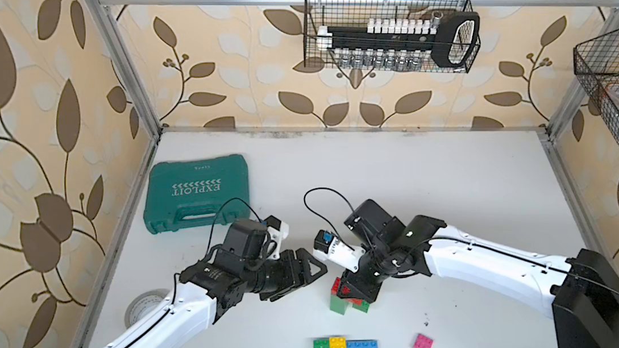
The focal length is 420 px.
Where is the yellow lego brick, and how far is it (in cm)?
(338, 344), 81.6 cm
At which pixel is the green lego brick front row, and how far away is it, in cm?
(320, 346), 81.6 cm
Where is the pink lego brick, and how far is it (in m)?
(422, 344), 0.830 m
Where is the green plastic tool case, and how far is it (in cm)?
(190, 194), 102.8 cm
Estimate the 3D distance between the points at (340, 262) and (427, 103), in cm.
63.0
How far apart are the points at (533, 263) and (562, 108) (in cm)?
84.9
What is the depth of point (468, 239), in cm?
57.2
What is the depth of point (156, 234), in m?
1.01
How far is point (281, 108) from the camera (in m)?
1.21
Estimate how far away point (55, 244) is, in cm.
84.5
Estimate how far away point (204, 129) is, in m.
1.25
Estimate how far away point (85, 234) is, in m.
0.94
